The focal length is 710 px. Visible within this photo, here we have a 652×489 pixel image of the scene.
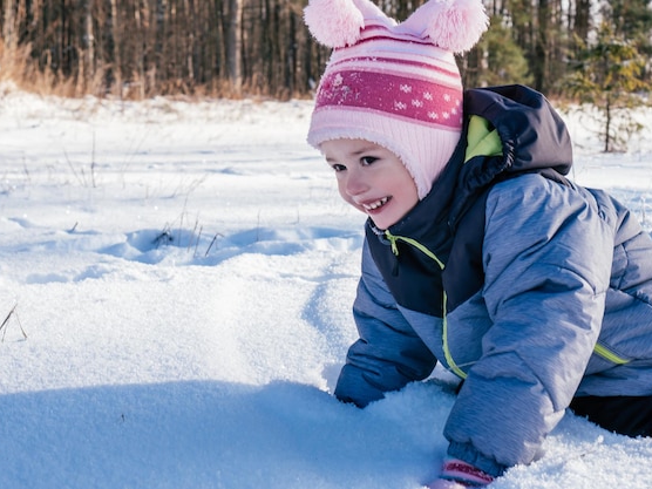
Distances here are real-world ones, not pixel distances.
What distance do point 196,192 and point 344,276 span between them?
7.04 ft

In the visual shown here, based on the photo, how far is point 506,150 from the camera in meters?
1.45

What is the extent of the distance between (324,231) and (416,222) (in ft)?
7.05

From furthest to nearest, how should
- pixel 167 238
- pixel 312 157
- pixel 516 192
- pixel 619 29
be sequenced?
pixel 619 29
pixel 312 157
pixel 167 238
pixel 516 192

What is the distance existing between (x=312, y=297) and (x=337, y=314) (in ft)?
0.83

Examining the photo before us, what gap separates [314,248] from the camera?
3329 mm

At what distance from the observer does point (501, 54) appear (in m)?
20.1

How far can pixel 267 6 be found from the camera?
1196 inches

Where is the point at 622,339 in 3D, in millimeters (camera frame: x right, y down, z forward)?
(615, 197, 1454)

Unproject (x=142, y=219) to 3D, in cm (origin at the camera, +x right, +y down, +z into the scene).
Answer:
(-100, -13, 385)

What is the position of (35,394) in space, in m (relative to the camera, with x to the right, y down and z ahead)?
(-0.64, 0.33, 1.56)

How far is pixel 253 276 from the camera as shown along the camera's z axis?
2827mm

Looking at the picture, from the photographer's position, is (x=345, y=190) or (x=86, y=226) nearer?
(x=345, y=190)

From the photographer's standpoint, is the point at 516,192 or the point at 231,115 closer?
the point at 516,192

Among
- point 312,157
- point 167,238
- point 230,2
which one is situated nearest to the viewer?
point 167,238

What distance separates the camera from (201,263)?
3.14m

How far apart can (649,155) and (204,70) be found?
25.6m

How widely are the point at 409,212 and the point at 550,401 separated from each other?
1.67 feet

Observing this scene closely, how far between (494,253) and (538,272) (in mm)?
103

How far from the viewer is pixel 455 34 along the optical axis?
1.63 metres

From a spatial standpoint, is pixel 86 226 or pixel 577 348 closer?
pixel 577 348

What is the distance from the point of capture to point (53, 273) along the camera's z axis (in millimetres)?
2849

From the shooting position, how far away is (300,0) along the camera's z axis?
21.4m
